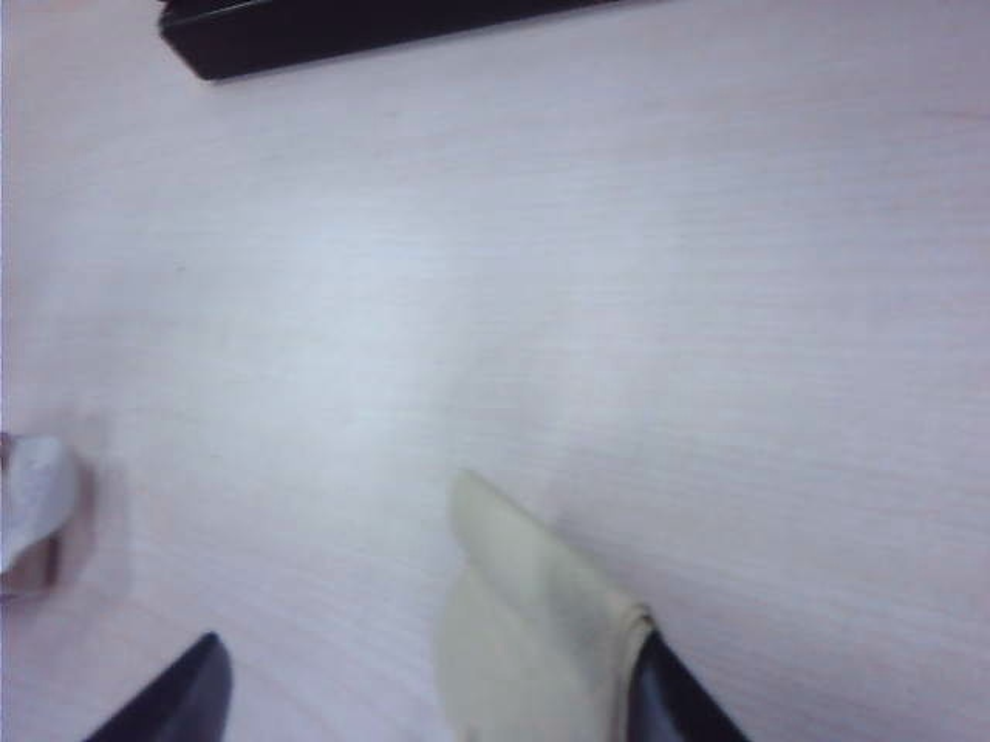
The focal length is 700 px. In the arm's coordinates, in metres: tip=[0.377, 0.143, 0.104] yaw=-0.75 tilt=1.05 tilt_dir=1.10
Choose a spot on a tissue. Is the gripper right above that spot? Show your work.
Tissue: at (525, 620)
Going straight down, the gripper lands at: (586, 663)
Gap right in the picture ≈ -0.016 m
Gap up in the picture ≈ 0.010 m
Picture right, in the arm's axes = (cos(yaw), sin(yaw)) = (cos(-0.75), sin(-0.75)) = (0.732, -0.682)
Picture up, in the arm's axes = (-sin(yaw), cos(yaw)) = (0.682, 0.732)
Move = gap right · picture right + gap up · picture up = -0.016 · (0.732, -0.682) + 0.010 · (0.682, 0.732) = (-0.005, 0.018) m
Goal = tip + move = (0.377, 0.143) + (-0.005, 0.018) = (0.372, 0.161) m
Length of the move = √((-0.005)² + 0.018²) = 0.019 m
Lined up (within 0.02 m)? 0.019 < 0.02, so yes
